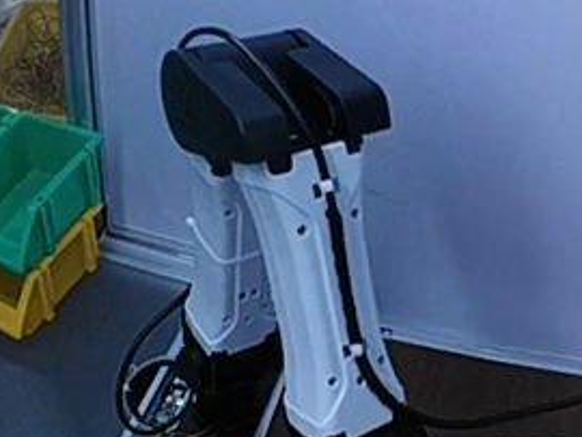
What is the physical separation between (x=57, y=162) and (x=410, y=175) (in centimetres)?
40.2

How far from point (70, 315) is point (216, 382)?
0.269m

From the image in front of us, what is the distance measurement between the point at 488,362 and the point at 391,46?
14.19 inches

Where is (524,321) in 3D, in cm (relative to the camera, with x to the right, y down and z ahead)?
(26.3, 12.2, 80.2)

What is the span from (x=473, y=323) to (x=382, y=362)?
423 millimetres

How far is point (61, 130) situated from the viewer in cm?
79.1

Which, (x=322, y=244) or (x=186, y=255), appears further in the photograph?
(x=186, y=255)

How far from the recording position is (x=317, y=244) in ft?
1.286

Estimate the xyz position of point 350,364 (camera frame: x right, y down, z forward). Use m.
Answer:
(0.032, 0.084, 0.414)

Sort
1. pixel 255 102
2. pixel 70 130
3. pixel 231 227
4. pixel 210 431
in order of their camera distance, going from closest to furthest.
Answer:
pixel 255 102, pixel 231 227, pixel 210 431, pixel 70 130

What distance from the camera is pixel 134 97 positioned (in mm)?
781

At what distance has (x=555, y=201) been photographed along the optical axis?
704 millimetres

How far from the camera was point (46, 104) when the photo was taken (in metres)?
1.098

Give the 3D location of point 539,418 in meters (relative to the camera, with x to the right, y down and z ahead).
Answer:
(0.250, 0.213, 0.710)

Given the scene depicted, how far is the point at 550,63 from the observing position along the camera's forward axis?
0.622 m

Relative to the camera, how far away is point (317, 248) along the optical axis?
0.392 meters

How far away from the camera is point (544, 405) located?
2.335ft

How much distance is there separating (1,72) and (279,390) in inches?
26.57

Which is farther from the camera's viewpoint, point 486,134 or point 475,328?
point 475,328

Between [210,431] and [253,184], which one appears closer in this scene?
[253,184]

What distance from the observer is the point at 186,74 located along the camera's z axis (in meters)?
0.412

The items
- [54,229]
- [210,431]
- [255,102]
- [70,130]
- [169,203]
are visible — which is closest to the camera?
[255,102]

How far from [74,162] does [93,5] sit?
0.165m
